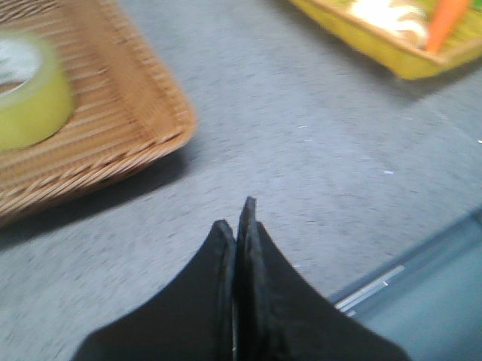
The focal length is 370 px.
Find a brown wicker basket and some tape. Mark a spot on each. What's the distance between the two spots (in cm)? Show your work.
Brown wicker basket: pixel (132, 116), depth ≈ 35.5 cm
Tape: pixel (38, 105), depth ≈ 30.7 cm
Gap in the image plane ≈ 6.3 cm
Depth gap = 35.5 − 30.7 = 4.8 cm
Distance = √(gap in the image plane² + depth gap²) = √(6.3² + 4.8²) = 7.9 cm
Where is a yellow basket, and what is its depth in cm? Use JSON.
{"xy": [409, 62], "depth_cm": 36.7}
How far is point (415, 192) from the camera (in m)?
0.340
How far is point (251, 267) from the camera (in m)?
0.085
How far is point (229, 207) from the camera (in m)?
0.319
